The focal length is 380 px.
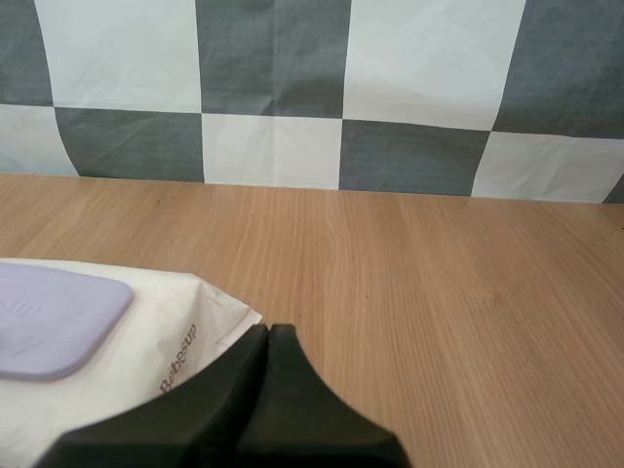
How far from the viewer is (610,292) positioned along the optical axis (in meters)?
0.319

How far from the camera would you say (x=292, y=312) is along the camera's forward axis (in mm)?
282

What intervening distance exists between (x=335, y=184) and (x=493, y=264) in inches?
7.51

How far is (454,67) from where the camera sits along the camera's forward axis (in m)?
0.370

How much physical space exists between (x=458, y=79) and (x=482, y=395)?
295 millimetres

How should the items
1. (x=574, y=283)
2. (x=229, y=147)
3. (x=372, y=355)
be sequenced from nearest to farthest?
(x=372, y=355), (x=574, y=283), (x=229, y=147)

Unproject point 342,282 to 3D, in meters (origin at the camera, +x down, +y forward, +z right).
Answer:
(0.036, 0.311, 0.023)

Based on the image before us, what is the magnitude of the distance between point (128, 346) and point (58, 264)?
87 millimetres

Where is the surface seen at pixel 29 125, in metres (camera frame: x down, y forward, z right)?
(-0.124, 0.412, -0.314)

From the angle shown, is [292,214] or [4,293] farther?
[292,214]

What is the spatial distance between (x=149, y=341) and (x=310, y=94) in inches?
12.22

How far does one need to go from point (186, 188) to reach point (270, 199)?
3.83 inches

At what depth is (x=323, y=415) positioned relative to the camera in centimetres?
6.1

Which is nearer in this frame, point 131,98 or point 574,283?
point 574,283

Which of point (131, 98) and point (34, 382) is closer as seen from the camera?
point (34, 382)

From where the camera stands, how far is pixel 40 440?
13.9 cm

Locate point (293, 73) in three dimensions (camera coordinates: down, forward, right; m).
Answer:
(-0.172, 0.393, -0.021)

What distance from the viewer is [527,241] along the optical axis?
37.5 centimetres

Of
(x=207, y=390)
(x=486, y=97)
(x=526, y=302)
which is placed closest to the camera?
(x=207, y=390)

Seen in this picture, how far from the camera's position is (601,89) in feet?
1.199

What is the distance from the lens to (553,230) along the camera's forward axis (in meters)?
0.394

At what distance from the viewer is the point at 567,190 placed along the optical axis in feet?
1.419

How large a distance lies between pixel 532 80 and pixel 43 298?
1.417 feet
